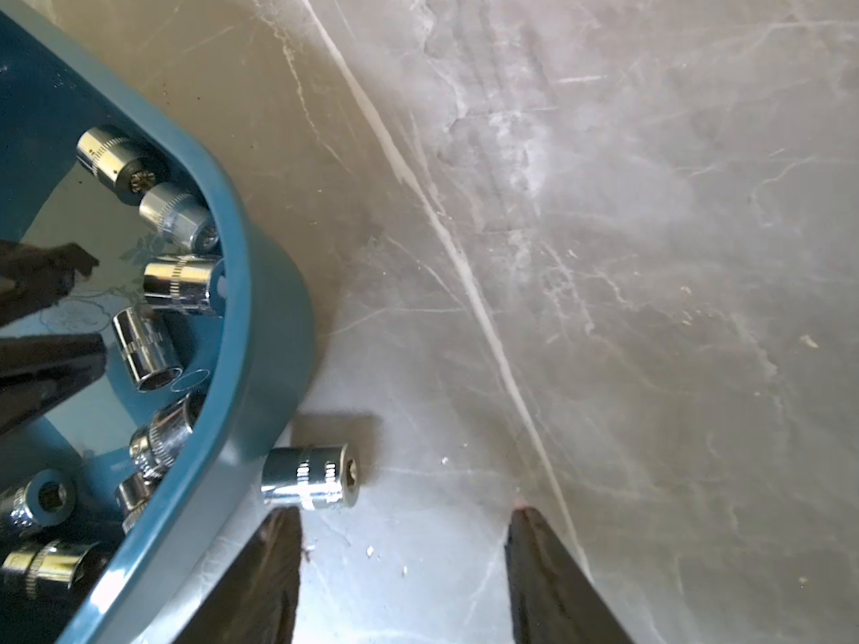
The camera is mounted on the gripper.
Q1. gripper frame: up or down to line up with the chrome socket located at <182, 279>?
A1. up

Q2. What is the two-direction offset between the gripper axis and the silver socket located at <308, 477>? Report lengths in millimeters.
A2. left 25, then down 22

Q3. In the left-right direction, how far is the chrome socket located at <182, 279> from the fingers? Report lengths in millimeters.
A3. left 69

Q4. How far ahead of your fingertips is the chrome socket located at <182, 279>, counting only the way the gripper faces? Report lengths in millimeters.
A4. 68

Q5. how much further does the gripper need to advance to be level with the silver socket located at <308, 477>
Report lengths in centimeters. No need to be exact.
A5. 3

